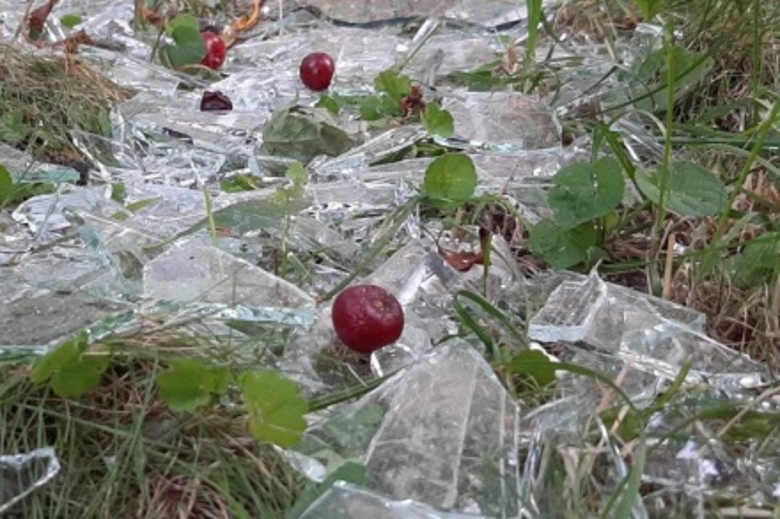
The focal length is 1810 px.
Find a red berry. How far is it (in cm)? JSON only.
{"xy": [367, 317], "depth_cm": 52.6}
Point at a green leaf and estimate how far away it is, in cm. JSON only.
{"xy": [686, 190], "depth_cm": 58.8}
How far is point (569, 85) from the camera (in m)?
0.729
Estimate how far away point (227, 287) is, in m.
0.543
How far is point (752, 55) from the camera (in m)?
0.671
